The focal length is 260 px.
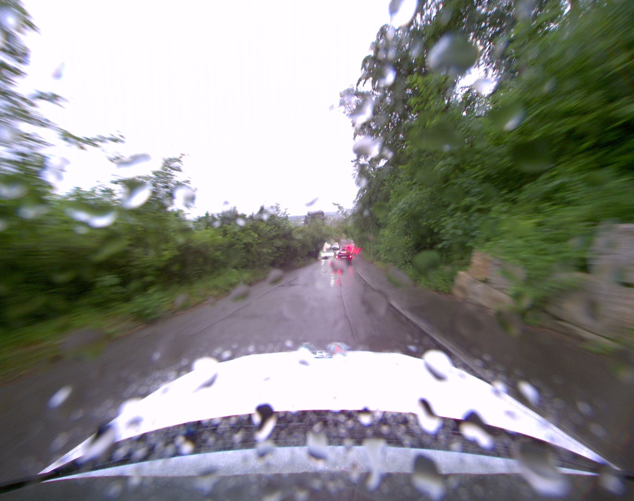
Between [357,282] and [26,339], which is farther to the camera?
[357,282]

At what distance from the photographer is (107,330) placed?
15.1ft

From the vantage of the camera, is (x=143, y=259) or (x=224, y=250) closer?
(x=143, y=259)

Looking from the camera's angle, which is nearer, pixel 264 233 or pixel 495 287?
pixel 495 287

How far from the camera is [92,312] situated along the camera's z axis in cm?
494

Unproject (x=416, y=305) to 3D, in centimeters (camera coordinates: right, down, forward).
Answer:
(243, 131, 624)

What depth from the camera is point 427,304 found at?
20.3 feet

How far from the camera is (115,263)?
19.6ft

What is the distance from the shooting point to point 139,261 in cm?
634

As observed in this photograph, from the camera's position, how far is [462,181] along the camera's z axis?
26.0 ft

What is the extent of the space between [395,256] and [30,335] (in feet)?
47.2

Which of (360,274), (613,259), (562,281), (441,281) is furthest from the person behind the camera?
(360,274)

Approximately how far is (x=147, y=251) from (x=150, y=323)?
83.6 inches

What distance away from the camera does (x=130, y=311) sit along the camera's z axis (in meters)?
5.57

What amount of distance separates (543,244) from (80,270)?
8.59 metres

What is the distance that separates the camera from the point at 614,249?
317 cm

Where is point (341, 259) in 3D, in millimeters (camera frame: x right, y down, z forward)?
(2557, 885, 26835)

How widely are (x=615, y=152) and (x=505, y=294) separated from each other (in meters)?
3.21

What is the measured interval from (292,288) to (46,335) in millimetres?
7053

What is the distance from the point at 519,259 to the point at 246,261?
1040 cm

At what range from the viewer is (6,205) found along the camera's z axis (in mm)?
3812

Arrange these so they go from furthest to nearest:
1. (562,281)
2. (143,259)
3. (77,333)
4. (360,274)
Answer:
(360,274) → (143,259) → (77,333) → (562,281)

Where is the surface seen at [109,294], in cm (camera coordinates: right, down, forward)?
(-432, 91, 539)
